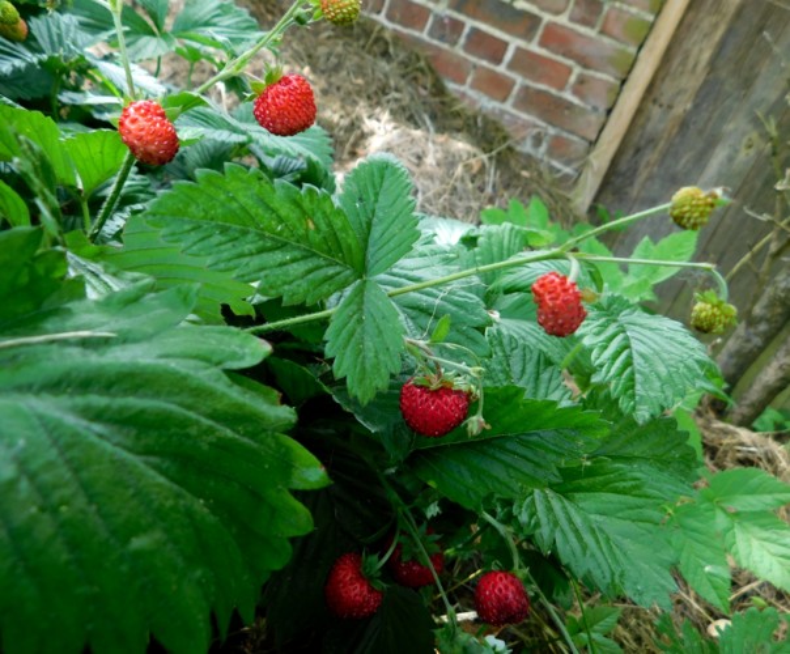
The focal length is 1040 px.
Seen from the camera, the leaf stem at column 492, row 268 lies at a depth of 22.9 centimeters.
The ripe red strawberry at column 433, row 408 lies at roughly 23.0 centimeters from the camera.
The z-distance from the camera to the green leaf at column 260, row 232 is 23.7 centimeters.
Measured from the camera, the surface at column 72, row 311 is 19.5 centimeters away.
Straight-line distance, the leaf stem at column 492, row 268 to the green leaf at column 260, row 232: 5.3 centimeters.
